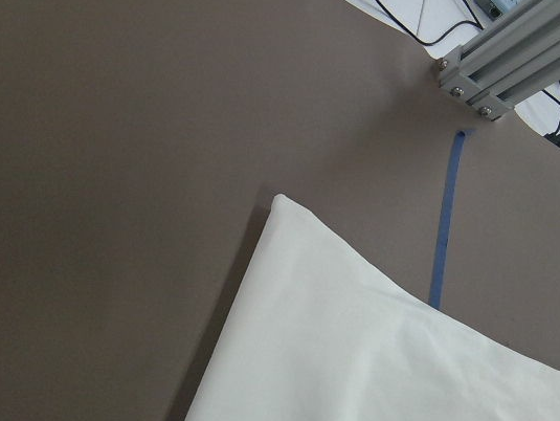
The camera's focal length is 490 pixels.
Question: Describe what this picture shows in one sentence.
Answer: A white cloth lies on a brown-grey tabletop, with a strip of blue tape beside it and a metal frame piece and black cables at the top right.

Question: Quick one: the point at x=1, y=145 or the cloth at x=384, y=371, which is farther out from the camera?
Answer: the cloth at x=384, y=371

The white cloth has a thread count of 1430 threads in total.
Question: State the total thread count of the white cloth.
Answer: The white cloth has a total of 1430 threads.

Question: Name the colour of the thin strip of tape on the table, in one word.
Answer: Blue

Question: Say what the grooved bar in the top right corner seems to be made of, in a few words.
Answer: Silvery metal, probably aluminium

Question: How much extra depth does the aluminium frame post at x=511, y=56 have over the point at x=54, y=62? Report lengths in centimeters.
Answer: 9.5 cm

